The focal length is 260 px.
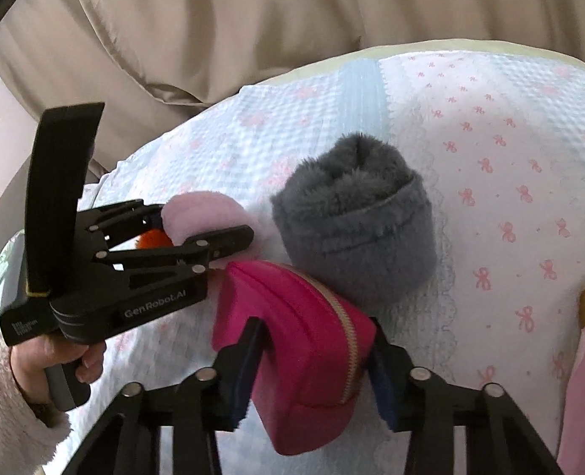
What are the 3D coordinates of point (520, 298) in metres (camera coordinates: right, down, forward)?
(0.129, 0.032, 0.102)

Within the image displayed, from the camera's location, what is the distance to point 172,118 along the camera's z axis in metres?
0.683

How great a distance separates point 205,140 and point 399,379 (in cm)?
45.7

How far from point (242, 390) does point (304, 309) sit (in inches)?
1.53

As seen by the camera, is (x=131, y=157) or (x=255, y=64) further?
(x=131, y=157)

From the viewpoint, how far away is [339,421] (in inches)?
3.53

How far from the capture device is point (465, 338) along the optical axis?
0.354ft

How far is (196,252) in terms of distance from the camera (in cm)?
14.0

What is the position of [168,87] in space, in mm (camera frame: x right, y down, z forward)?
(-352, -425, 579)

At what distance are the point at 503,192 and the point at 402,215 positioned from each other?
4.37 inches

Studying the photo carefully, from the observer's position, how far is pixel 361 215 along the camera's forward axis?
10.6 cm

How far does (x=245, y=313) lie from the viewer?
0.396 feet

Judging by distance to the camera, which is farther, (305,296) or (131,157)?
(131,157)

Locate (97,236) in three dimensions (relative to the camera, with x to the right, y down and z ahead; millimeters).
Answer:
(-125, -4, 132)

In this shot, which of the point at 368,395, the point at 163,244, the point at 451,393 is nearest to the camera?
the point at 451,393

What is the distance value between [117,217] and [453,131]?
286 millimetres

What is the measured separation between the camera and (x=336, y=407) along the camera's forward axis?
87 millimetres

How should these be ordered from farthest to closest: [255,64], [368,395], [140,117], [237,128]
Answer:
[140,117] > [255,64] > [237,128] > [368,395]

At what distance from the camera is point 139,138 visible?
775mm

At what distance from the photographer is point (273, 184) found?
251 mm

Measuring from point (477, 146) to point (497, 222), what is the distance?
8.3 cm

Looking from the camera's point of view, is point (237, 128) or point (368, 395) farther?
point (237, 128)

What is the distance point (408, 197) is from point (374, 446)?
0.127 meters
